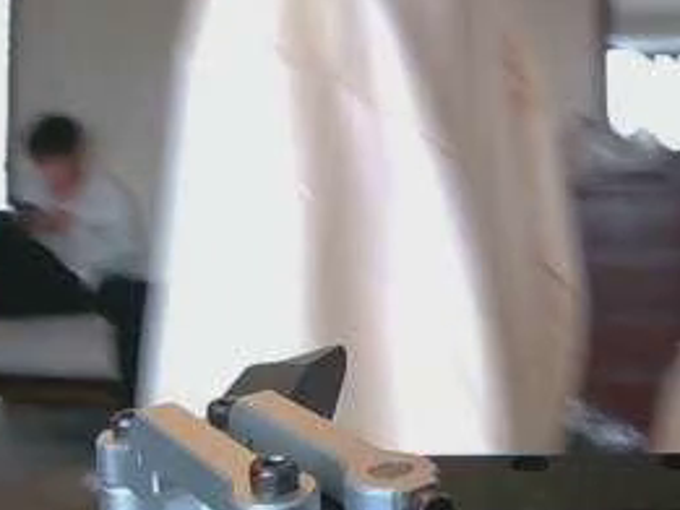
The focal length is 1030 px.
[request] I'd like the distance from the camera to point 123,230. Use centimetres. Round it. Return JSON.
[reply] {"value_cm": 419}
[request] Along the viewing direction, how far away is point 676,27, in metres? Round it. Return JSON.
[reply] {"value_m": 3.42}
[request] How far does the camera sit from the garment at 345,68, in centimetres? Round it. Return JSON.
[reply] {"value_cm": 46}
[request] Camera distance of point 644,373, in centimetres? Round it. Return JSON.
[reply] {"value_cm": 311}
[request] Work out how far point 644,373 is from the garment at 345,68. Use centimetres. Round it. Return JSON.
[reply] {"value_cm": 284}
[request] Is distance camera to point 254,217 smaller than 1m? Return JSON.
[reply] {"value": true}
